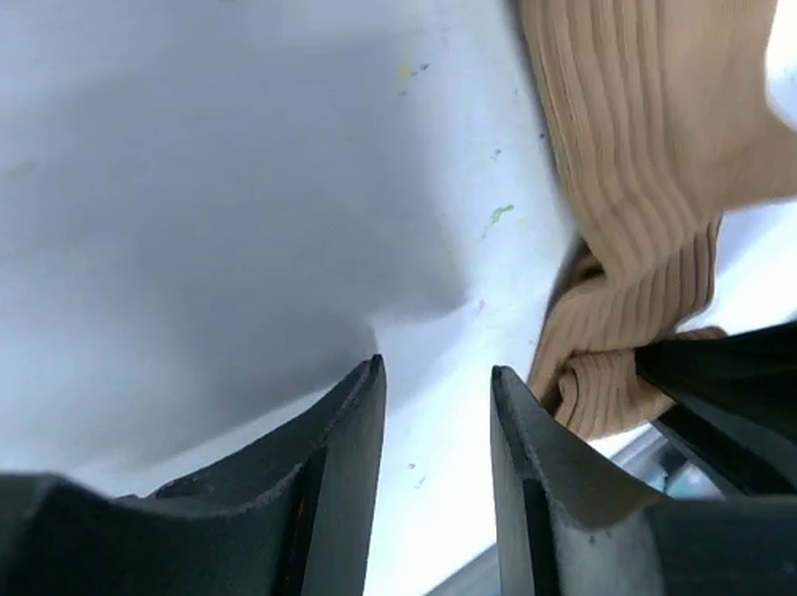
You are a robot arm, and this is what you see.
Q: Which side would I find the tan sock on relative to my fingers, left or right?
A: Right.
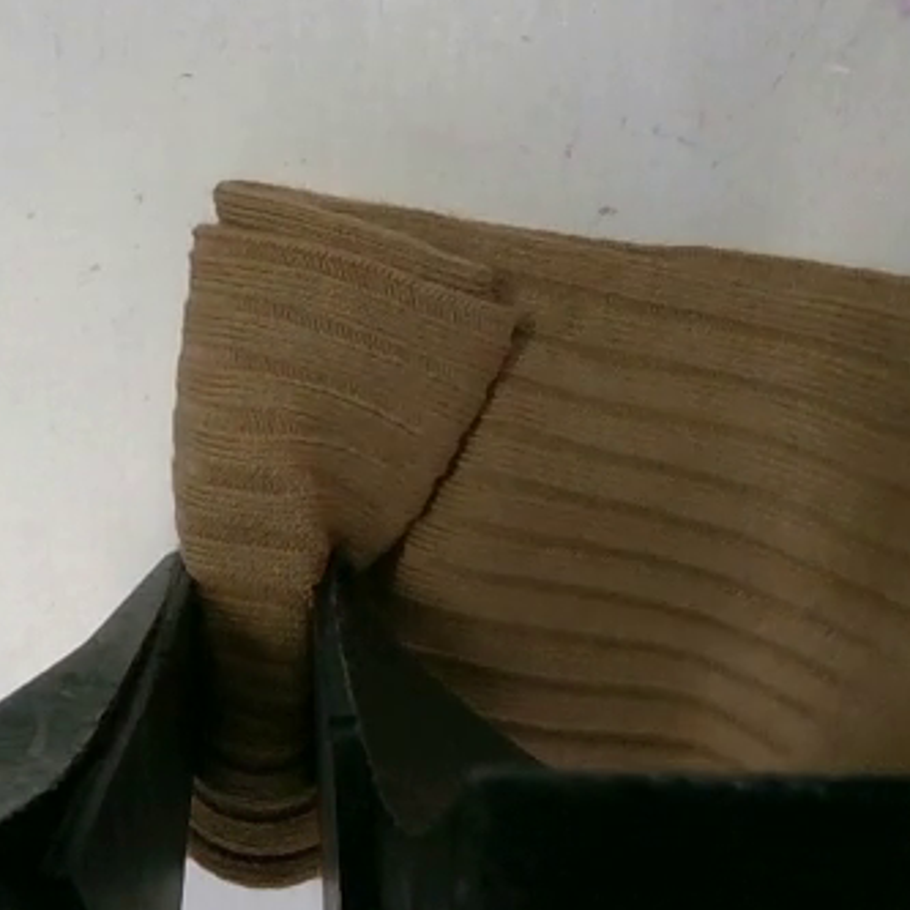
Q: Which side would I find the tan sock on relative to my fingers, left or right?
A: Right.
